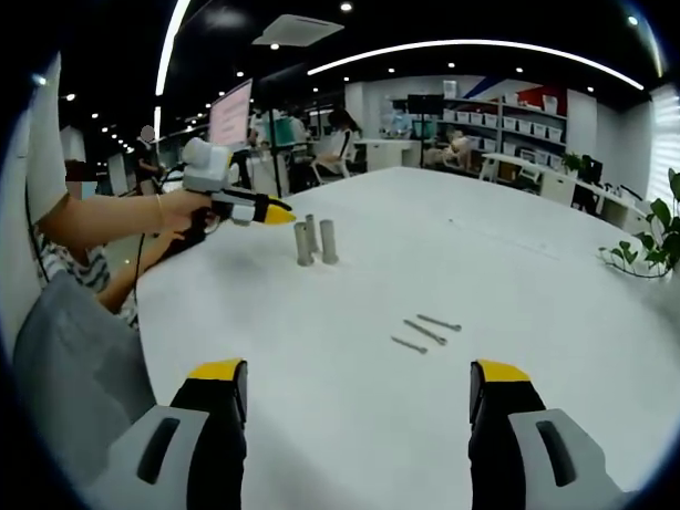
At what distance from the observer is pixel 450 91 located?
397.8 cm

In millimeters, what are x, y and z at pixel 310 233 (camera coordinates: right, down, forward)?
(-46, -33, 363)

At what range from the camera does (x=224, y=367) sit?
0.074 meters

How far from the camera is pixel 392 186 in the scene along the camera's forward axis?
0.759m

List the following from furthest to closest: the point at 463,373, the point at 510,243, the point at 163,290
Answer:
the point at 510,243
the point at 163,290
the point at 463,373

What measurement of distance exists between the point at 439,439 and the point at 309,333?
0.165 meters

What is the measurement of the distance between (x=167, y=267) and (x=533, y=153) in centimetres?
529.0

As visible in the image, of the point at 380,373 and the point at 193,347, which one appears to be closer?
the point at 380,373

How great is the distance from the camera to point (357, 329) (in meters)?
0.239

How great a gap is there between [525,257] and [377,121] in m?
6.109

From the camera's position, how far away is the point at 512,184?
3469 mm

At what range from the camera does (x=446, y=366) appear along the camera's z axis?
184 millimetres

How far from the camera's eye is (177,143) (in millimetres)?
4128

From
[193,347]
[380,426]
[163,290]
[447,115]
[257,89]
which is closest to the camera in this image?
[380,426]

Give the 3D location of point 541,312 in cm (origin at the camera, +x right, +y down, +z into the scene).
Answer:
(25.8, 7.3, 21.4)

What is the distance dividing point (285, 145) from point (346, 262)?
1.775 metres

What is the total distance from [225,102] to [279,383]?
3.016 ft

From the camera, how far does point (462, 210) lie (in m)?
0.532

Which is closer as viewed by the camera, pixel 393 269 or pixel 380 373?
pixel 380 373

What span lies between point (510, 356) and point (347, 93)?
7002mm

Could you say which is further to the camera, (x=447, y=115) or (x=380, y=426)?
(x=447, y=115)

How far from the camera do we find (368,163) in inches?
138.96

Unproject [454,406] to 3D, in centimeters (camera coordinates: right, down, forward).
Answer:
(9.3, 12.5, 14.7)
